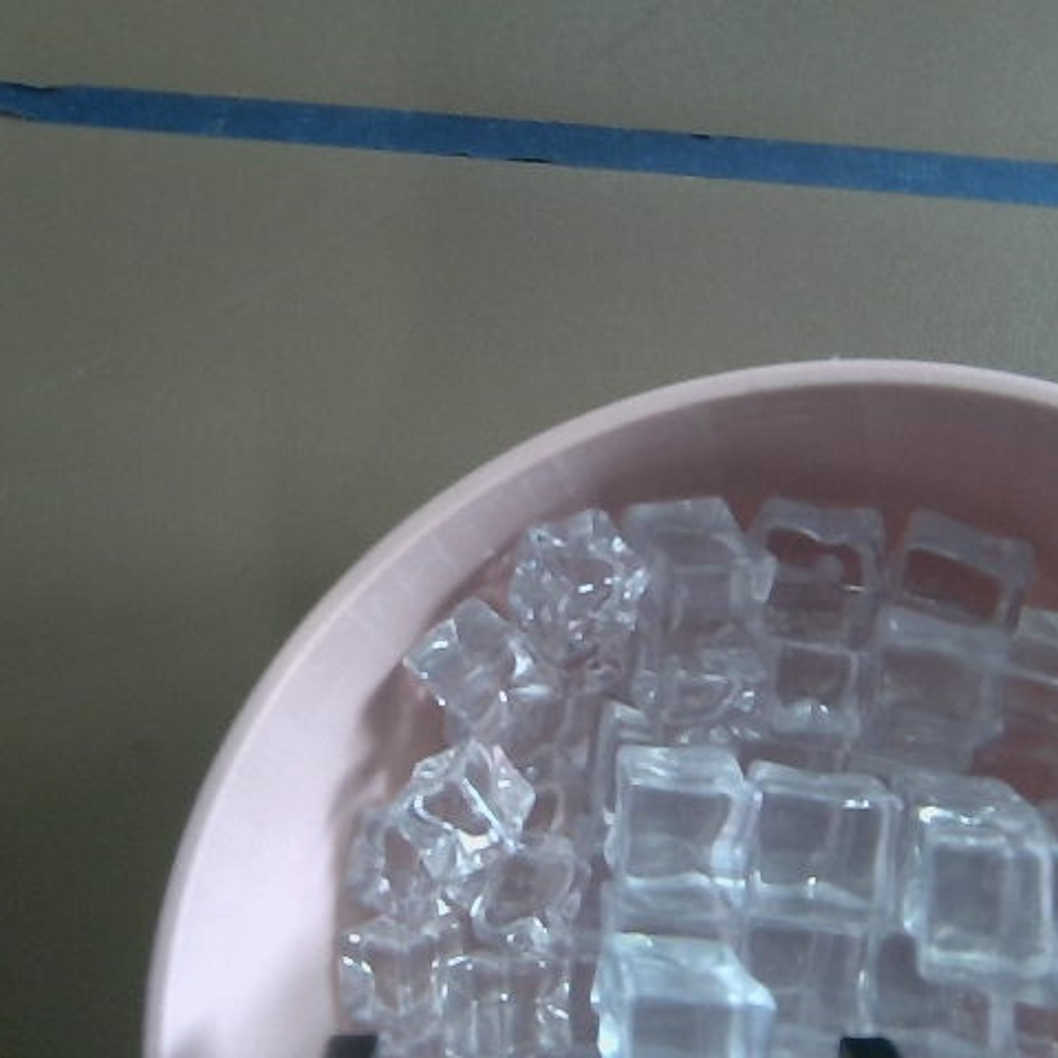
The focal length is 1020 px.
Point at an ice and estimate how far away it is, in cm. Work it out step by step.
Position in the image: (671, 997)
Edge pixels: (596, 996), (770, 996)
Span in pixels = 770 - 596 = 174 px
Actual span ~ 3.1 cm
Distance = focal length * actual span / span in pixels = 1020 * 3.1 / 174 = 18.2 cm
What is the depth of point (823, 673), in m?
0.19
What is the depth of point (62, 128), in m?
0.25
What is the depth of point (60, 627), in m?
0.25
